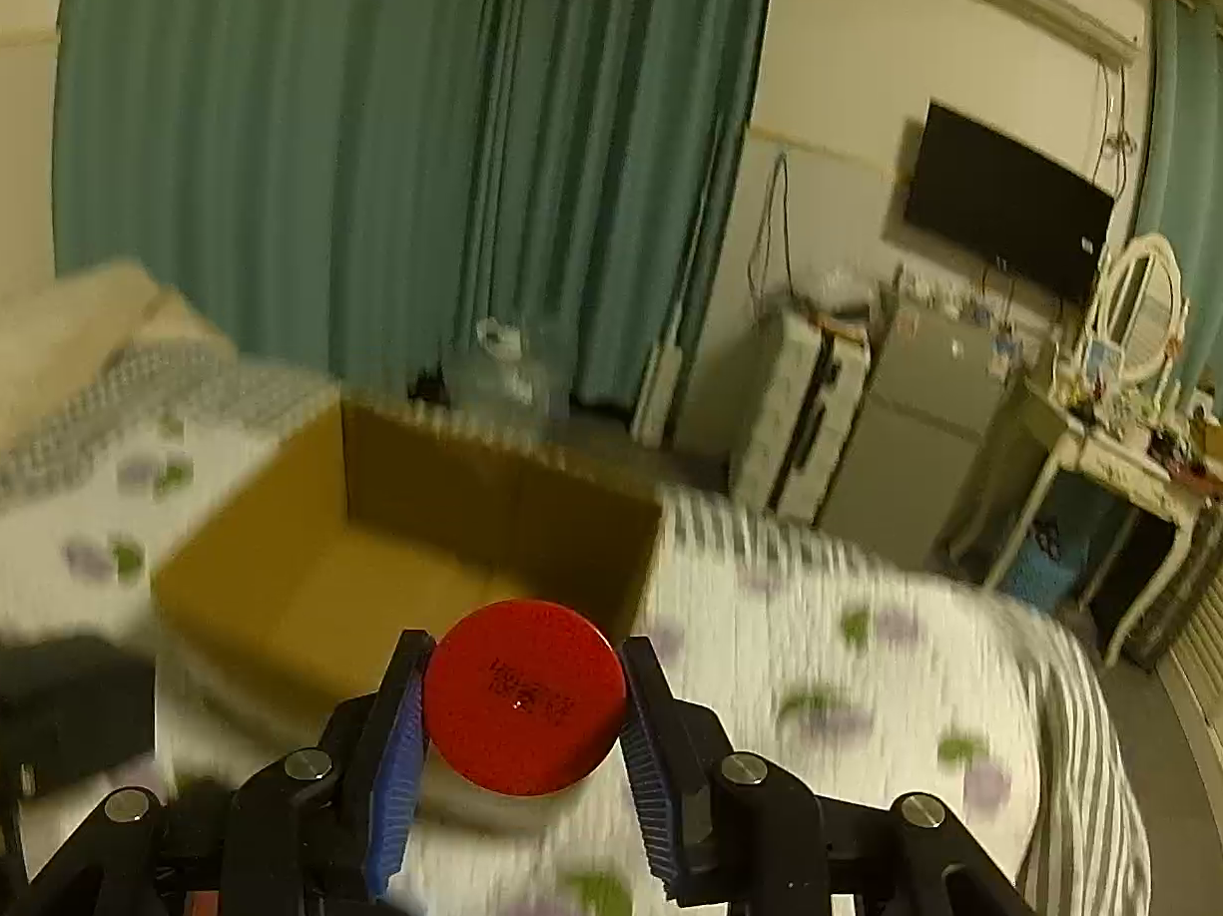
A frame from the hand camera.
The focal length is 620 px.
- Quick check: width of the red-lidded jar @ <524, 710>? (in cm) No need to be exact. Number only.
= 3
- Give the depth of the adapter @ <48, 708> relative to the camera. (in cm) No need to be exact. Number only.
= 12
- The red-lidded jar @ <524, 710> is how far from the camera? (in cm) No need to be exact. Number only.
= 9
